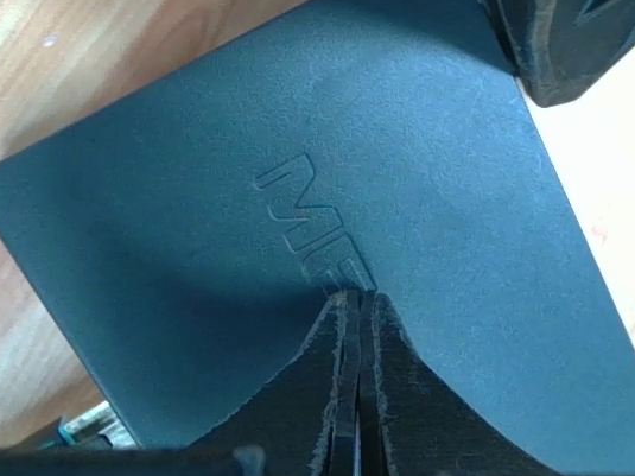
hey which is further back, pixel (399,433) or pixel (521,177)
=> pixel (521,177)
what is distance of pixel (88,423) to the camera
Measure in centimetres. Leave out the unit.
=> 17.3
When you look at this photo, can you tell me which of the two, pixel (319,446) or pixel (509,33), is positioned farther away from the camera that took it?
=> pixel (509,33)
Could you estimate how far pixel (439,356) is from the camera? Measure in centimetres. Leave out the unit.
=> 15.6
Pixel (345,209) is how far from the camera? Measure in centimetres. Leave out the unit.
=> 14.8
